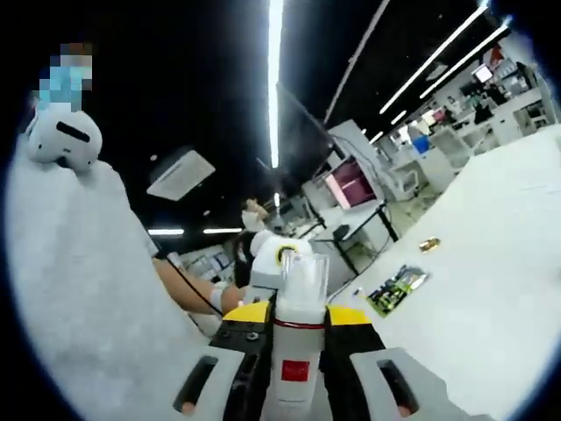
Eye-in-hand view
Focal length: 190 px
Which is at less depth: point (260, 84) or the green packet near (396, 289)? Pretty sure it's the green packet near (396, 289).
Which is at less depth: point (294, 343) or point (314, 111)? Pretty sure it's point (294, 343).
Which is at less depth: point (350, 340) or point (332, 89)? Pretty sure it's point (350, 340).
